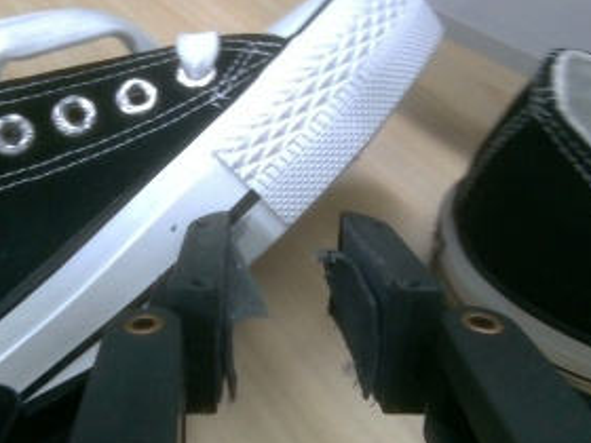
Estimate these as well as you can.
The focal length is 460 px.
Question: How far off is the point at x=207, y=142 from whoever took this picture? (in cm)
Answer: 13.1 cm

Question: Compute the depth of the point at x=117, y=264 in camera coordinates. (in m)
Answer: 0.106 m

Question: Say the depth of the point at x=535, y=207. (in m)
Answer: 0.125 m

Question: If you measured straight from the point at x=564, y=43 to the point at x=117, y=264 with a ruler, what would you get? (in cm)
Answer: 23.1 cm

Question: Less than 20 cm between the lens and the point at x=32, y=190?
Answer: Yep

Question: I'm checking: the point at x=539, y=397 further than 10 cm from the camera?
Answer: Nope

